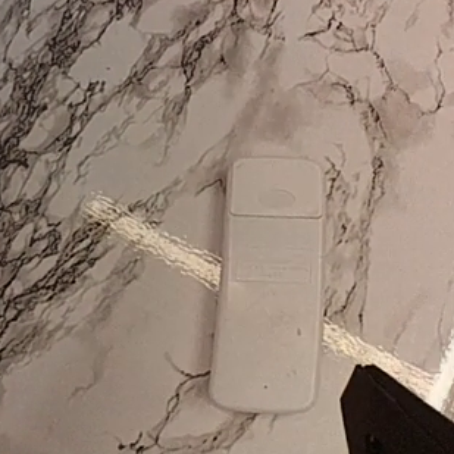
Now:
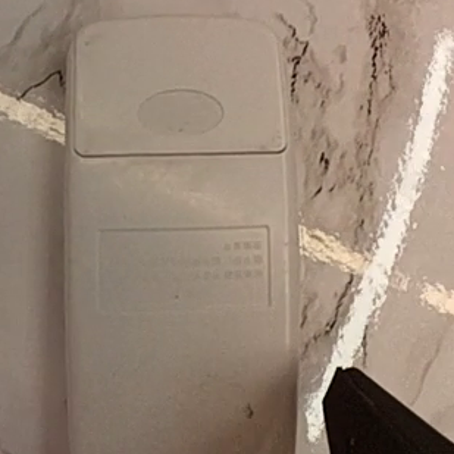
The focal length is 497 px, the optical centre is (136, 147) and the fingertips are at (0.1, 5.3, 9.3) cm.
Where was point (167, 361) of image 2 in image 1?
[264, 305]
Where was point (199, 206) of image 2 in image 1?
[282, 239]
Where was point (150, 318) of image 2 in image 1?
[258, 285]
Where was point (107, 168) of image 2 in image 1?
[244, 220]
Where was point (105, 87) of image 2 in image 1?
[244, 186]
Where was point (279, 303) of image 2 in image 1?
[315, 282]
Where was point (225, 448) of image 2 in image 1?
[286, 349]
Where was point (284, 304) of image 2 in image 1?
[317, 283]
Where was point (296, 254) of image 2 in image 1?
[325, 268]
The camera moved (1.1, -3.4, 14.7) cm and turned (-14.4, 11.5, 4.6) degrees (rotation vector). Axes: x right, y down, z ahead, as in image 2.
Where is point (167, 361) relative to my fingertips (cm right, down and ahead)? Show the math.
Same point in image 1: (264, 305)
Lens distortion: large, but it mostly cancels out here
With the camera's turn undone = (264, 305) rotated by (14.4, -11.5, -4.6) degrees = (164, 166)
Shift in y = 166 - 361 = -195 px
Pixels from centre = 166 - 147 = 19 px
Depth = (focal length · move down - pixels from centre · move ahead) / shift = (497 · (-3.4) - 19 · 14.7) / (-195) = (-1689.8 - 279.3) / (-195) = -1969.1 / (-195) = 10.1 cm
Right of the camera ≈ 0.7 cm
Down from the camera ≈ 4.7 cm
From the fingertips = (right, down, depth) - fingertips = (0.7, 4.7, 10.1) - (0.1, 5.3, 9.3) = (0.6, -0.6, 0.8) cm
Is that point where the fingertips would close? maybe
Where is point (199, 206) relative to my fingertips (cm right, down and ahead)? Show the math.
Same point in image 1: (282, 239)
Lens distortion: small
With the camera's turn undone = (282, 239) rotated by (14.4, -11.5, -4.6) degrees = (179, 104)
Shift in y = 104 - 206 = -102 px
Pixels from centre = 104 - 147 = -43 px
Depth = (focal length · move down - pixels from centre · move ahead) / shift = (497 · (-3.4) - (-43) · 14.7) / (-102) = (-1689.8 - (-632.1)) / (-102) = -1057.7 / (-102) = 10.4 cm
Right of the camera = (x - centre x) · depth / focal length = (199 - 136) · 10.4 / 497 = 1.3 cm
Down from the camera = (y - centre y) · depth / focal length = (206 - 147) · 10.4 / 497 = 1.2 cm
From the fingertips = (right, down, depth) - fingertips = (1.3, 1.2, 10.4) - (0.1, 5.3, 9.3) = (1.2, -4.1, 1.1) cm
Is that point where the fingertips would close? no
